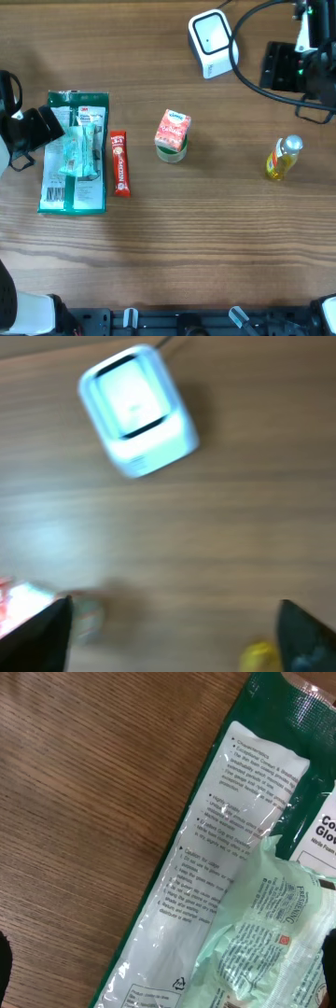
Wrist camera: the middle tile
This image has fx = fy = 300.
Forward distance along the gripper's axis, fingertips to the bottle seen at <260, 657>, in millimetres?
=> 156 millimetres.
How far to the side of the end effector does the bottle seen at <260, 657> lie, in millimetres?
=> Right 92 millimetres.
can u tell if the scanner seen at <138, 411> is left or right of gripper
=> Left.
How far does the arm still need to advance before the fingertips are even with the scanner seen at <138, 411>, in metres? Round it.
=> 0.28 metres.
